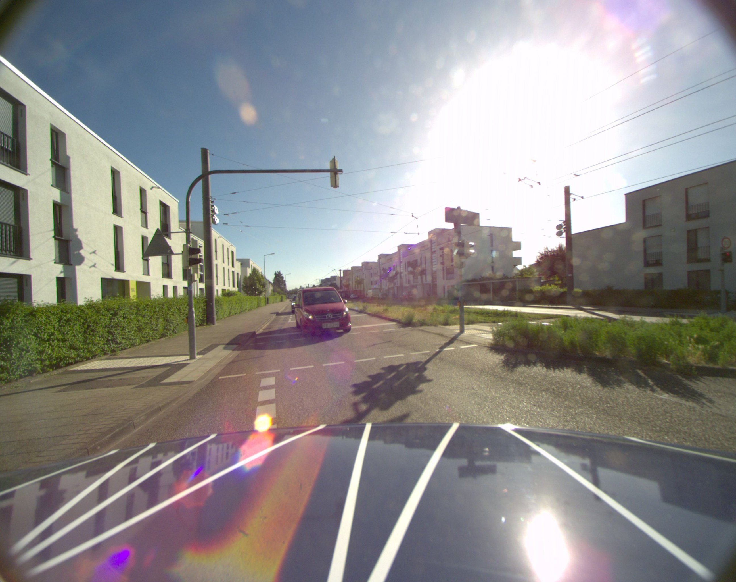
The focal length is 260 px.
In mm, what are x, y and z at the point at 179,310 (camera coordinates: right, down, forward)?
(-8275, 707, 11242)

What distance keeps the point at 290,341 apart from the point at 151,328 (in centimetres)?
489

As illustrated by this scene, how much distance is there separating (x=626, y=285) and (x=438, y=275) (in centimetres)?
2823

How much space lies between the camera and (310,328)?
935 cm

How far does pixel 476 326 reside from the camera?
11.8 m

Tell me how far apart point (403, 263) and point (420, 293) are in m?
16.4

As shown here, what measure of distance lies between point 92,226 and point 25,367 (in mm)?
9436

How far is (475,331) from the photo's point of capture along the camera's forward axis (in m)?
10.2

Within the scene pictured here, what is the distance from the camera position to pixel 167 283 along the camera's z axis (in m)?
17.8

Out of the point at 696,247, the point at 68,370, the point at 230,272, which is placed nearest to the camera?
the point at 68,370

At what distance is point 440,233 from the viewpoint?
159ft

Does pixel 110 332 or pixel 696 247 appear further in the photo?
pixel 696 247

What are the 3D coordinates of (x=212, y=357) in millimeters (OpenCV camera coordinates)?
(-4646, 1885, 7647)

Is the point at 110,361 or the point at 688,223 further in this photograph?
the point at 688,223

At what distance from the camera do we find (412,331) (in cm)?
1047

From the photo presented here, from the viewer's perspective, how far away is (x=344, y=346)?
829 centimetres

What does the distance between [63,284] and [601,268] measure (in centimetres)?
3509

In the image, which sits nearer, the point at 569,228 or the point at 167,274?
the point at 167,274

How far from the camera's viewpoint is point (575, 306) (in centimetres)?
2104

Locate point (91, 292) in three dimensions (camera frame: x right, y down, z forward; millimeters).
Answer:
(-12021, -58, 11161)

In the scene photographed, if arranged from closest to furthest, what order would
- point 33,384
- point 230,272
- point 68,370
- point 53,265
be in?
point 33,384, point 68,370, point 53,265, point 230,272

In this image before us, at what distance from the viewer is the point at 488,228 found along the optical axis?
44954 mm

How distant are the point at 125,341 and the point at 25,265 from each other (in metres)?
4.49
